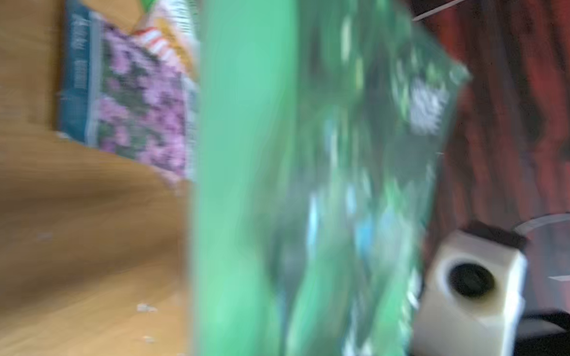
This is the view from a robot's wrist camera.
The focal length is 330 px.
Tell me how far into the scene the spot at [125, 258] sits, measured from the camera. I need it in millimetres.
243 millimetres
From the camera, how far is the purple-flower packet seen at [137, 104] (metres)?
0.282 metres
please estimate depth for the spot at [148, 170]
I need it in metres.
0.290 metres
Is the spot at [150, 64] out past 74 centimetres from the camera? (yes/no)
no
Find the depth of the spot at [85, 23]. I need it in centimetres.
25.2 centimetres
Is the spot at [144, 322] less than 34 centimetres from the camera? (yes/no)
yes
